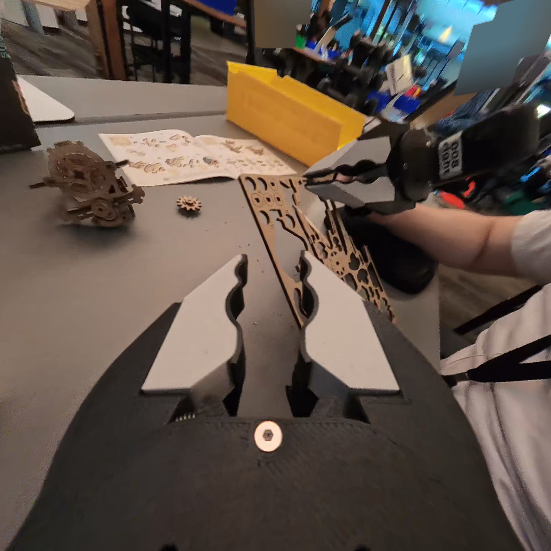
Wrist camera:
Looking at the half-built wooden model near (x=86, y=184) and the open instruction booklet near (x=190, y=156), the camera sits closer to the half-built wooden model.
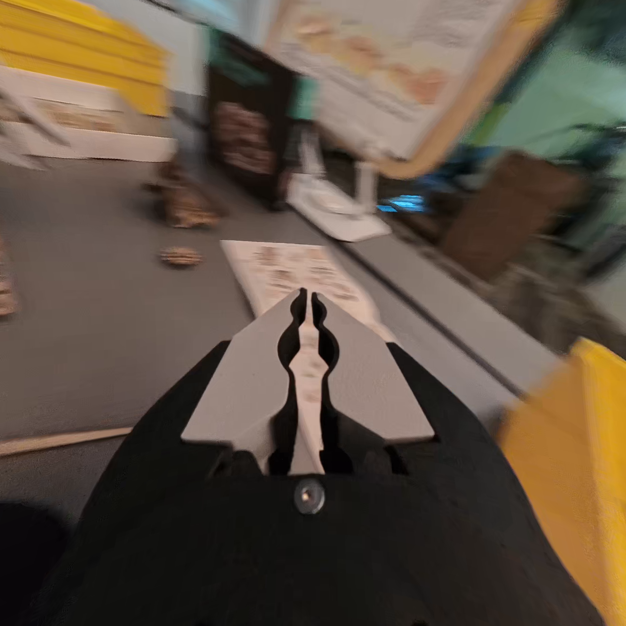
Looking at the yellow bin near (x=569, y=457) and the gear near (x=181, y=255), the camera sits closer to the yellow bin.
